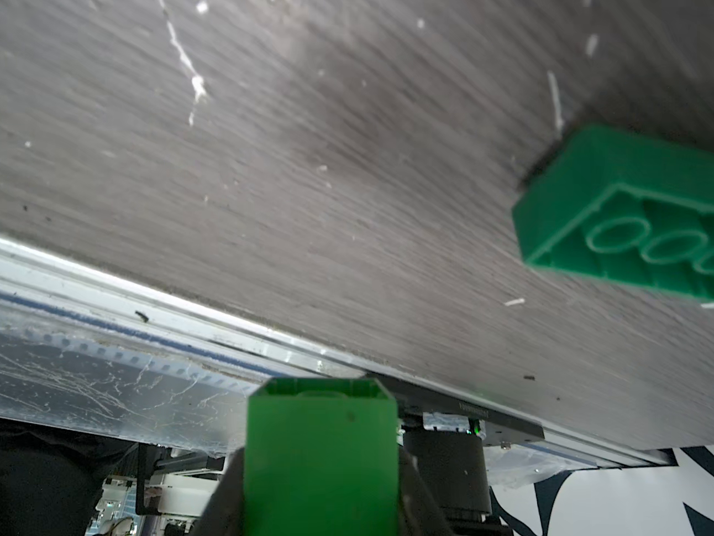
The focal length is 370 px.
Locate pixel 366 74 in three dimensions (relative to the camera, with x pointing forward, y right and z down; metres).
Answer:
(0.086, 0.002, -0.042)

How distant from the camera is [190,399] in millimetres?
355

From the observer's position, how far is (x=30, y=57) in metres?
0.082

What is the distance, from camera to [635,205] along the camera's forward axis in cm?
9.1

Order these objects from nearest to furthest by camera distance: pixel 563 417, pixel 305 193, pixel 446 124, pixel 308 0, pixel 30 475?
pixel 308 0
pixel 446 124
pixel 305 193
pixel 563 417
pixel 30 475

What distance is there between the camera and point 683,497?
0.450 meters

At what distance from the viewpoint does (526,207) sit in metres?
0.106

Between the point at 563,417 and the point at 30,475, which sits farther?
the point at 30,475

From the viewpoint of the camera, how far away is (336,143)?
10.3 centimetres

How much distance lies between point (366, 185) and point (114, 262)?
0.121 metres

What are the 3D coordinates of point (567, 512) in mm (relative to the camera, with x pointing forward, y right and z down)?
(536, 278, 303)

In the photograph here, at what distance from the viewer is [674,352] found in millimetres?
213

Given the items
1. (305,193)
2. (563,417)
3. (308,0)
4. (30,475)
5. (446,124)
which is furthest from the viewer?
(30,475)

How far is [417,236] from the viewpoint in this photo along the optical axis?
137mm

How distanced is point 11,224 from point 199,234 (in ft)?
0.257

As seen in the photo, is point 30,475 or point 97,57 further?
point 30,475

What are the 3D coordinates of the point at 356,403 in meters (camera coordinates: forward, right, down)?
(0.082, -0.001, 0.027)

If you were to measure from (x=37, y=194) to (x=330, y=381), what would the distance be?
4.79 inches

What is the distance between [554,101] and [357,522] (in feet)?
0.325

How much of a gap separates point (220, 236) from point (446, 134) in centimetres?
9.0

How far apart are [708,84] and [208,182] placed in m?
0.130

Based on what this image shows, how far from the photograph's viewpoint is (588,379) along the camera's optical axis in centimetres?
25.5

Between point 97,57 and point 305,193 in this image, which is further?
point 305,193
